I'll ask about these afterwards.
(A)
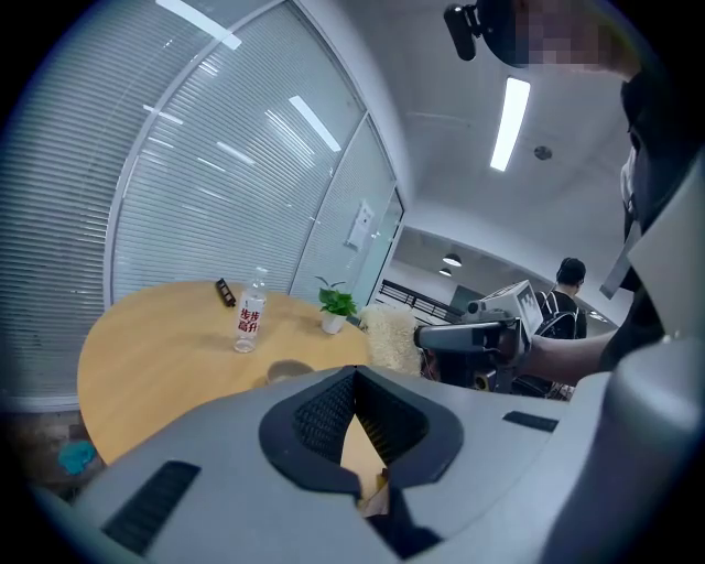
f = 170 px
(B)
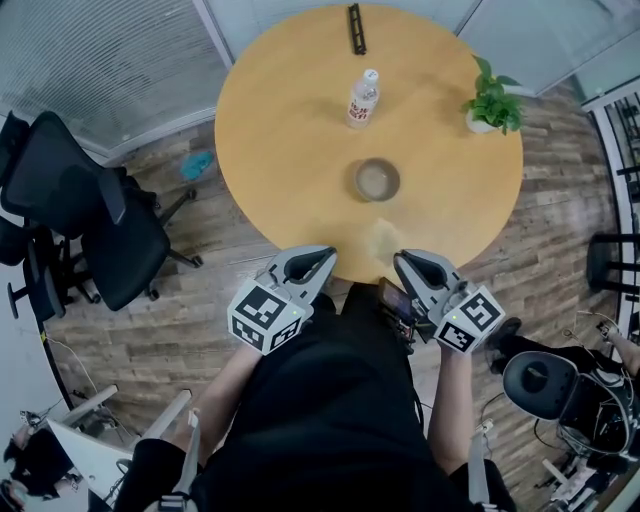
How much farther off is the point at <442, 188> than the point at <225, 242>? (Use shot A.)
Approximately 70.4 in.
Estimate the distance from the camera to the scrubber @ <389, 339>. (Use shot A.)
Approximately 6.8 in.
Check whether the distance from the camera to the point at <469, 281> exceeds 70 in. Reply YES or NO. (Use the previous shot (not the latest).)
YES.
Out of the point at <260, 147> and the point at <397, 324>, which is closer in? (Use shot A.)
The point at <397, 324>.
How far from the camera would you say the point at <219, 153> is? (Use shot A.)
Approximately 19.5 in.
